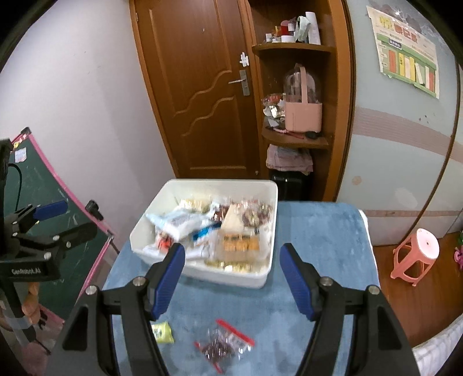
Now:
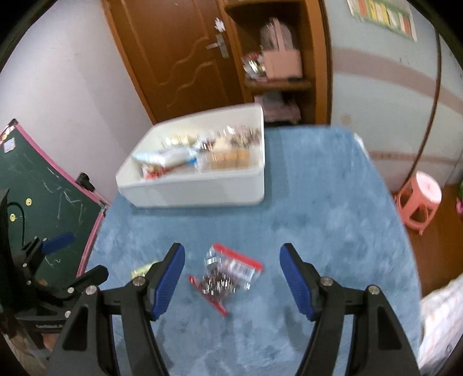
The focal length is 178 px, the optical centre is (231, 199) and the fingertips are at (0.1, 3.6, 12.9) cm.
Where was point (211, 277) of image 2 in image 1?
[212, 344]
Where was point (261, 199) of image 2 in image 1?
[263, 285]
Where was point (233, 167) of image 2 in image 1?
[242, 258]
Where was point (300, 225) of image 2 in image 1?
[292, 312]
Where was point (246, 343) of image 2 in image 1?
out of view
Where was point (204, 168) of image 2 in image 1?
[215, 247]
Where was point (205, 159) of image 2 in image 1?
[217, 236]
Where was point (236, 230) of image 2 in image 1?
[237, 309]
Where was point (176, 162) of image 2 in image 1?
[188, 233]
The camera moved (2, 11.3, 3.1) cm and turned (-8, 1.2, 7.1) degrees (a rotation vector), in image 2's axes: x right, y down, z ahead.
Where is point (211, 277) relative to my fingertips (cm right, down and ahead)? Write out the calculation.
Match in image 1: (212, 344)
Lens distortion: too large to triangulate
Depth by eye ≈ 22.8 cm
Right of the camera ≈ -2.8 cm
Down from the camera ≈ 10.8 cm
Offset = (right, down, depth) - fingertips = (-2.8, 10.8, 22.8) - (0.1, 3.6, 12.9) = (-2.9, 7.2, 9.9) cm
Would the fingertips close on that exact spot? no
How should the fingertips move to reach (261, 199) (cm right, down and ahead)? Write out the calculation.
Match in image 1: (263, 285)
Lens distortion: too large to triangulate
Depth by eye ≈ 30.0 cm
Right of the camera = (x - centre x) * depth / focal length = (261 - 231) * 30.0 / 178 = 5.1 cm
Down from the camera = (y - centre y) * depth / focal length = (199 - 199) * 30.0 / 178 = 0.0 cm
Offset = (right, down, depth) - fingertips = (5.1, 0.0, 30.0) - (0.1, 3.6, 12.9) = (5.0, -3.6, 17.1) cm
Would the fingertips close on that exact spot? no
